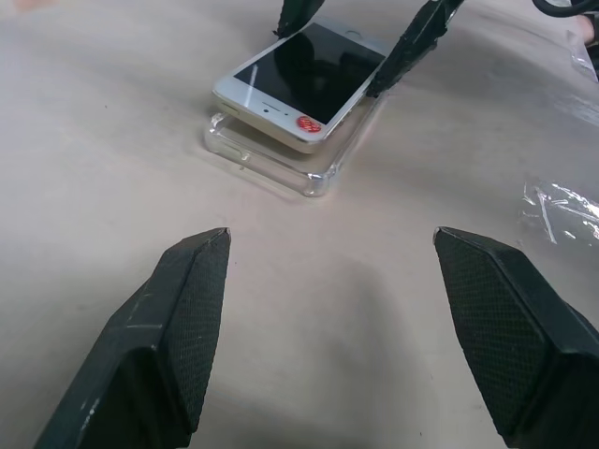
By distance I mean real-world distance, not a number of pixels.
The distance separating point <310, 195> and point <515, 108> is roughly 0.172 metres.
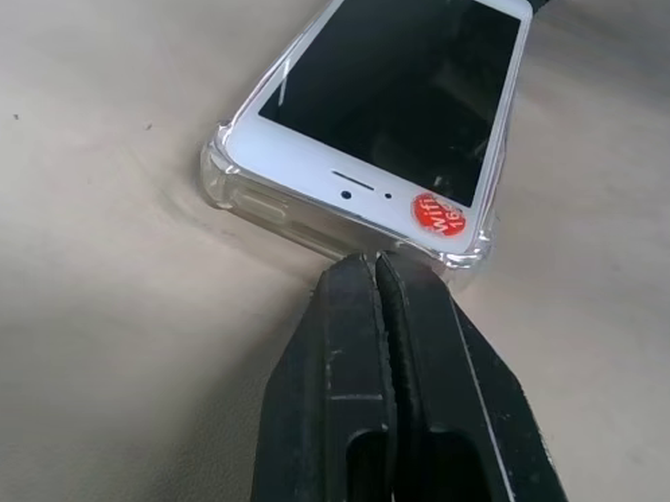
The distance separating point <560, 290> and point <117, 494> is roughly 0.100 metres.
